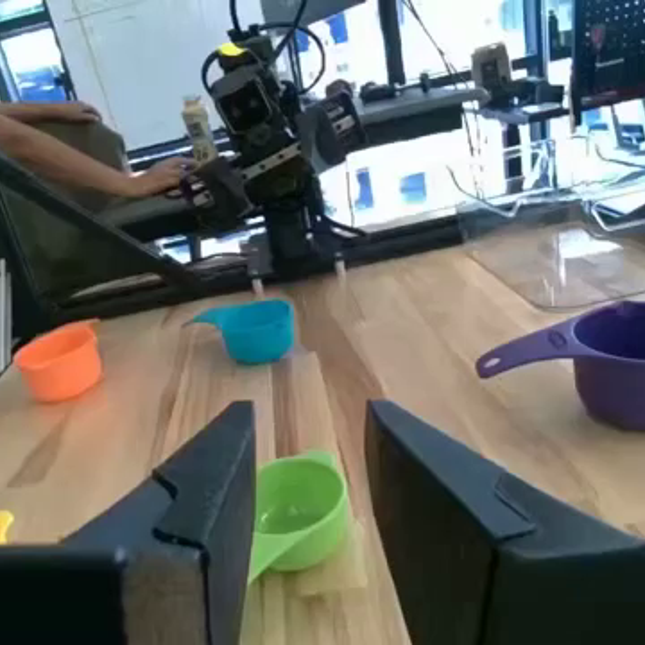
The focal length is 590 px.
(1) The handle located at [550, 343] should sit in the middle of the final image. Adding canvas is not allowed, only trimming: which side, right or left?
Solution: Left.
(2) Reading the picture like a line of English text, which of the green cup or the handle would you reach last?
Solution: The handle.
